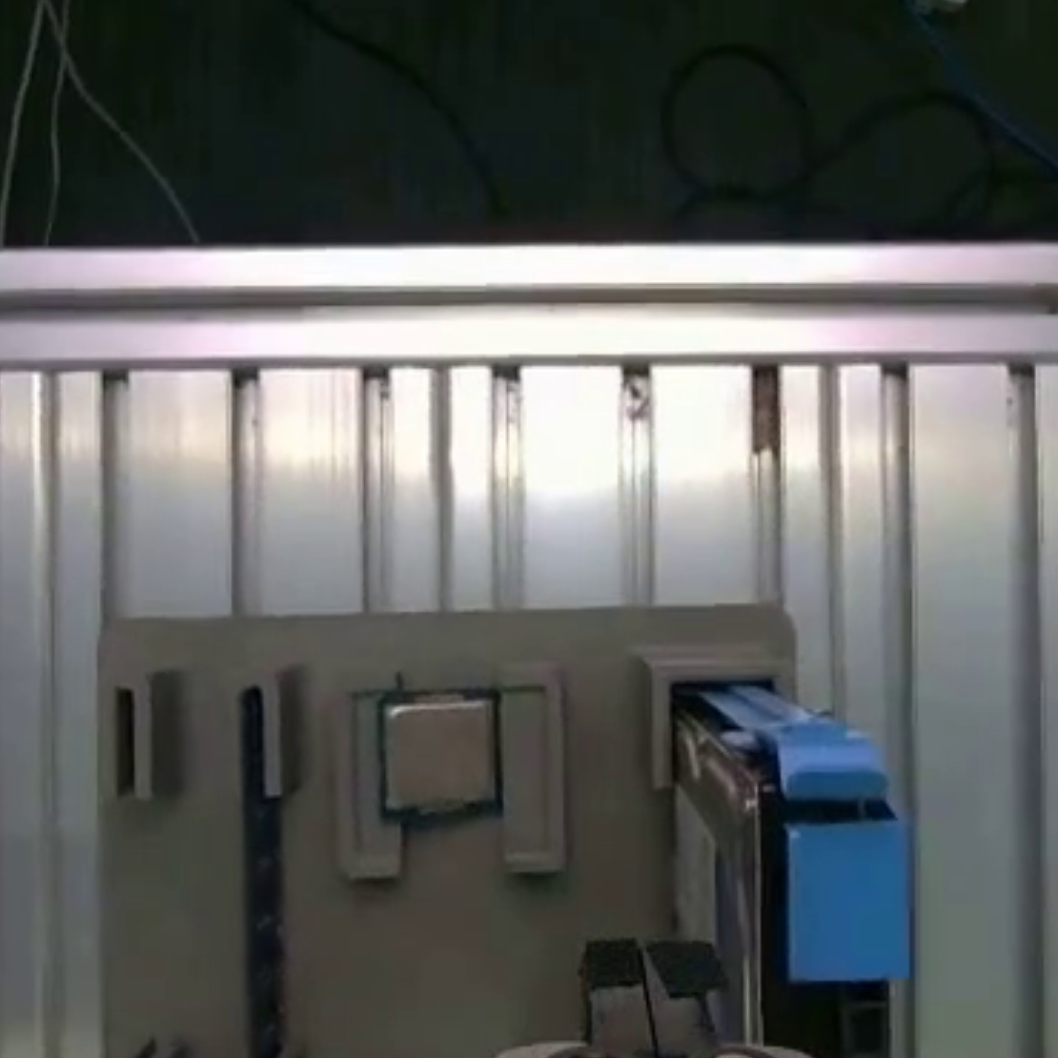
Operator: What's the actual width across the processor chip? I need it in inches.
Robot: 1.3 in
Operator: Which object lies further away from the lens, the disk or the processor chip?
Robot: The processor chip
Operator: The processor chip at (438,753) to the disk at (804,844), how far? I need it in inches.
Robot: 6.3 in
